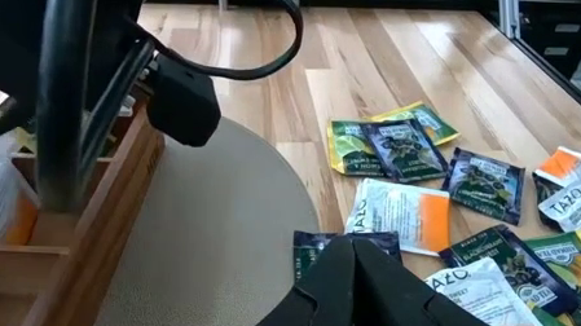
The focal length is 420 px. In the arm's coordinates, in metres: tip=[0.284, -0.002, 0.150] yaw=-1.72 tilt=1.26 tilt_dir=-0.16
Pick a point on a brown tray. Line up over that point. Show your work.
Brown tray: pixel (1, 302)
Going straight down, the gripper lands: below the picture
Gap right in the picture ≈ -0.192 m
Gap up in the picture ≈ 0.075 m
Picture right, in the arm's axes = (cos(yaw), sin(yaw)) = (cos(-1.72), sin(-1.72)) = (-0.149, -0.989)
Picture up, in the arm's axes = (-sin(yaw), cos(yaw)) = (0.989, -0.149)
Move = gap right × picture right + gap up × picture up = -0.192 × (-0.149, -0.989) + 0.075 × (0.989, -0.149) = (0.103, 0.179) m
Target = tip + move = (0.284, -0.002) + (0.103, 0.179) = (0.387, 0.177) m
Length of the move = √(0.103² + 0.179²) = 0.207 m
Lined up before moving (within 0.02 m)? 0.207 ≥ 0.02, so no
